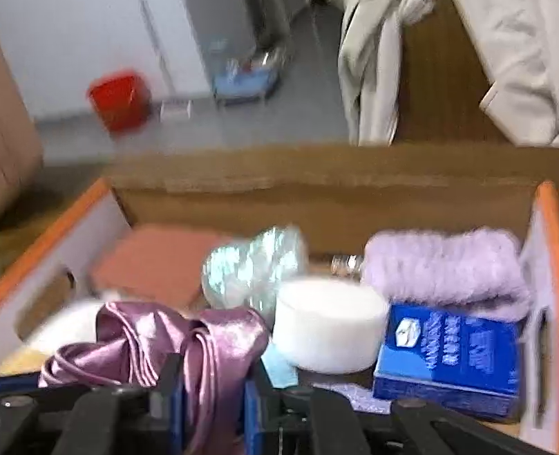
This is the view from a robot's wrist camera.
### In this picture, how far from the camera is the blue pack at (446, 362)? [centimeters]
I'd say 23.8 centimetres.

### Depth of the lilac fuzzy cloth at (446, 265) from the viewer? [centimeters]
Looks like 28.7 centimetres.

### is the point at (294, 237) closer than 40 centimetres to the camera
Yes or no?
yes

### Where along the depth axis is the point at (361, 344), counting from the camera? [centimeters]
Looks like 25.3 centimetres.

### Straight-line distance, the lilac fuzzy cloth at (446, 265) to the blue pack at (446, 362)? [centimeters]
The distance is about 6.7 centimetres.

